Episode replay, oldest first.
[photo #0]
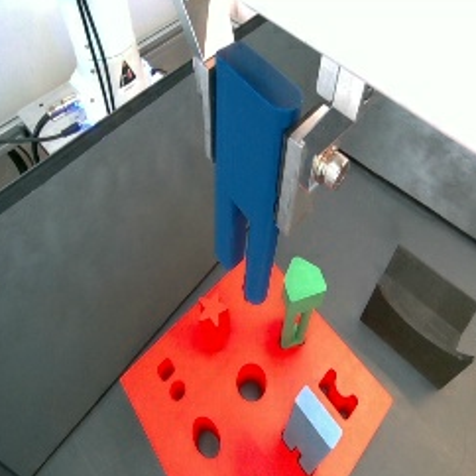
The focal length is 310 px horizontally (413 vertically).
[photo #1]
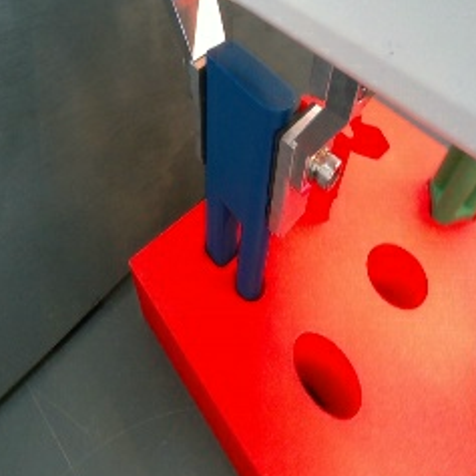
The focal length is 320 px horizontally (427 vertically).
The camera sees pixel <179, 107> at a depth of 25.5 centimeters.
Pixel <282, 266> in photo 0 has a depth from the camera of 50.4 centimeters.
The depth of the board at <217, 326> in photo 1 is 16.7 centimeters.
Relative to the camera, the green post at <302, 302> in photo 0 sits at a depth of 31.0 centimeters.
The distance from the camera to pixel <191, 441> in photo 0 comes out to 33.6 centimeters.
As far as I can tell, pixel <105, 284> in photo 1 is 22.1 centimeters from the camera.
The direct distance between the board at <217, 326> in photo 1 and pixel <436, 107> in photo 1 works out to 12.6 centimeters.
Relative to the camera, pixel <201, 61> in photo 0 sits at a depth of 12.7 centimeters.
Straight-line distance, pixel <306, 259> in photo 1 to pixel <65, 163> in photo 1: 16.2 centimeters.
